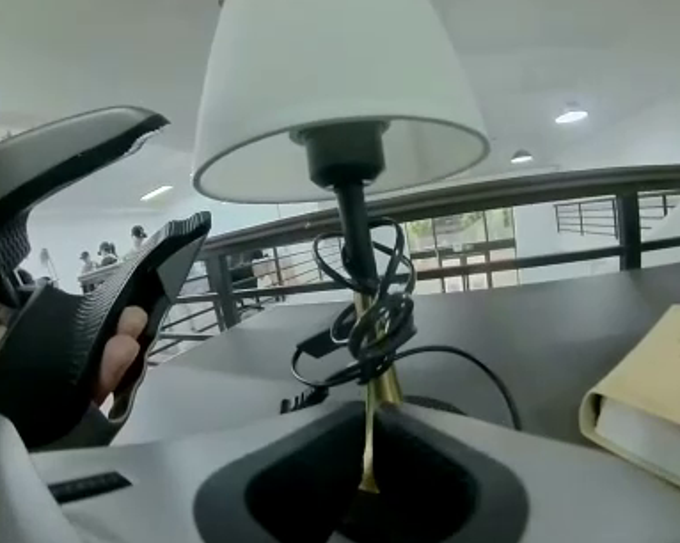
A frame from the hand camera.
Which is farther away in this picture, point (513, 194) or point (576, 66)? point (576, 66)
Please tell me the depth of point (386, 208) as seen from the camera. ~0.75 m
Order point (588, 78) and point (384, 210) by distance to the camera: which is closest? point (384, 210)
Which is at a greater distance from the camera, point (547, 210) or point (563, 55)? point (547, 210)
